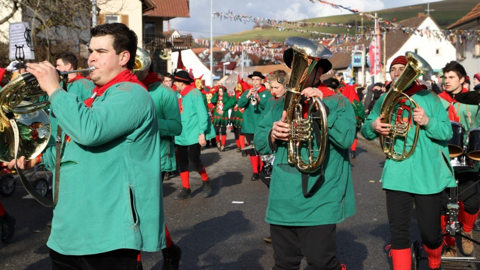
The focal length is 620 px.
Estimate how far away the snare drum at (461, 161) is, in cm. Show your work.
Opposite edges: (450, 163), (475, 162)
Real span ≈ 22.1 cm
Apparent span = √((475 − 450)² + (163 − 162)²) = 25 px
Distance from the camera = focal length × real span ÷ apparent span = 620 × 22.1 ÷ 25 = 548.1 cm
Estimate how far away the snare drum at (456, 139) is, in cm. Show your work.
Opposite edges: (455, 121), (453, 157)
Real span ≈ 31.0 cm
Apparent span = √((455 − 453)² + (157 − 121)²) = 36 px
Distance from the camera = focal length × real span ÷ apparent span = 620 × 31.0 ÷ 36 = 533.9 cm
